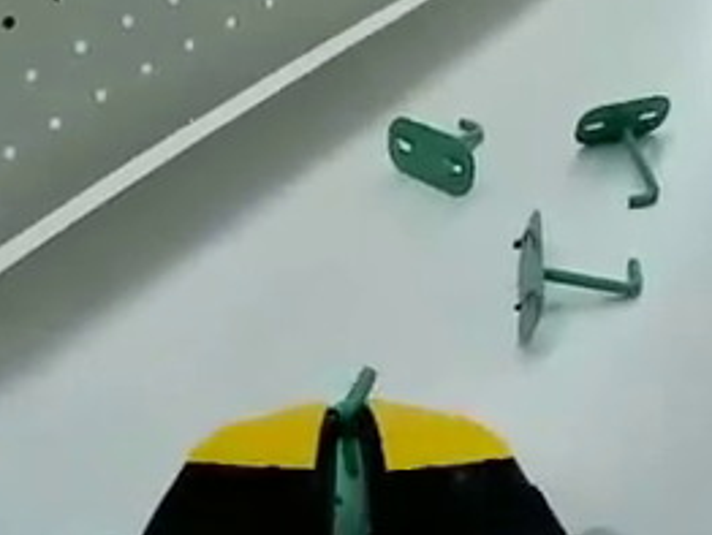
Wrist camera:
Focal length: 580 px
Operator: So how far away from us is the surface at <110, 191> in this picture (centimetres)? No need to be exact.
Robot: 27
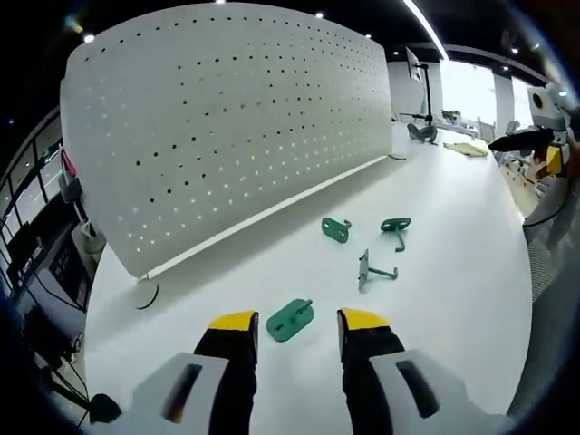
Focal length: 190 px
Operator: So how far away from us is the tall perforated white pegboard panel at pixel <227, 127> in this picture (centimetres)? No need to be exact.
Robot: 22
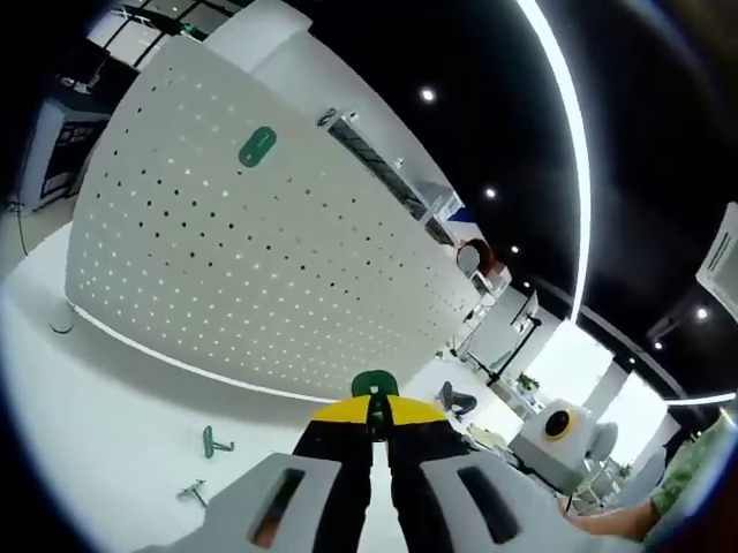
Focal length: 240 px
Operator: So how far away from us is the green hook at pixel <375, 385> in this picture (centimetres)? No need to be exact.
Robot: 12
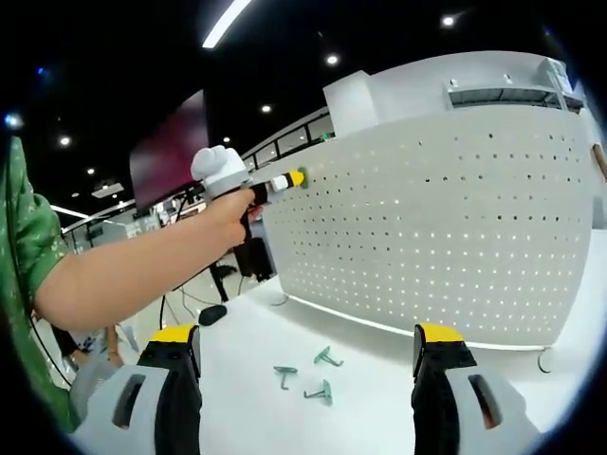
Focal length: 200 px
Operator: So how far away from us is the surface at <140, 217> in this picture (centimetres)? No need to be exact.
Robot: 431
